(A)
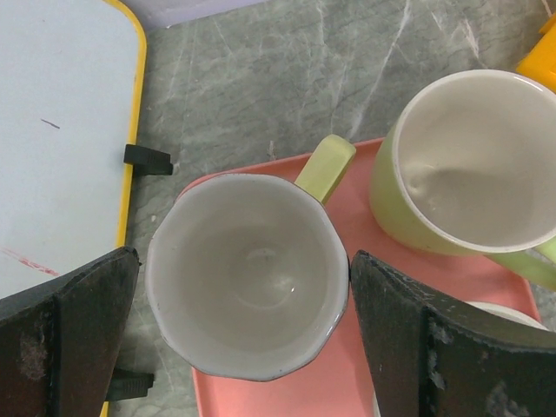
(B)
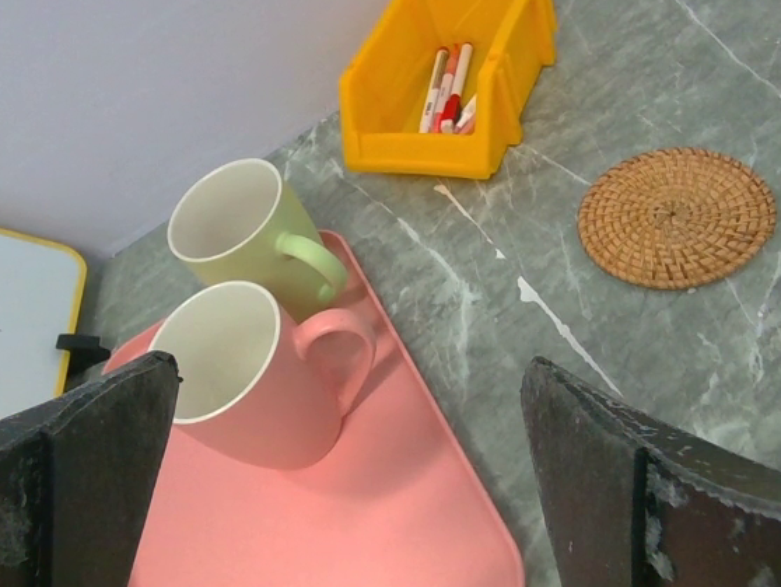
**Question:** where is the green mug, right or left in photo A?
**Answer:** right

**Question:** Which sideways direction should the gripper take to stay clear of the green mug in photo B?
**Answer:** right

